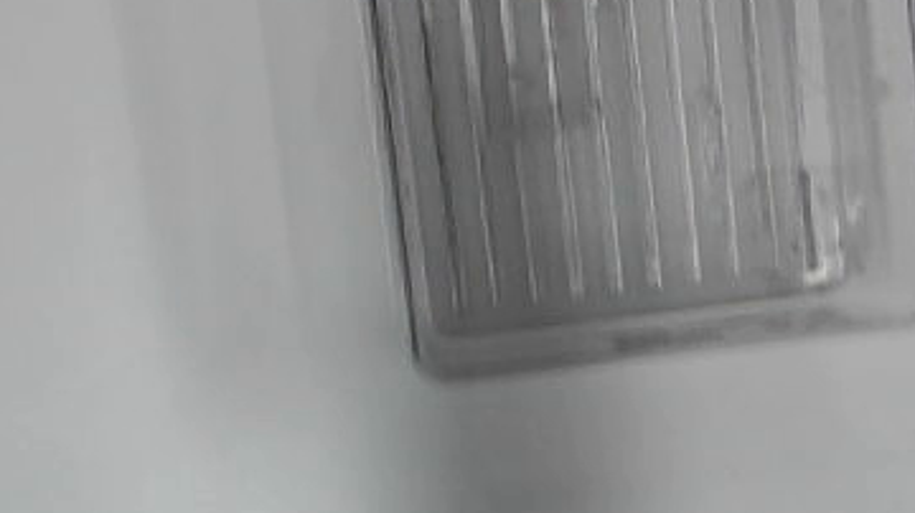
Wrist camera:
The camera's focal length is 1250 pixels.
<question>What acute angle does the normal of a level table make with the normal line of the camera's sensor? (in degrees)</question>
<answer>4°</answer>
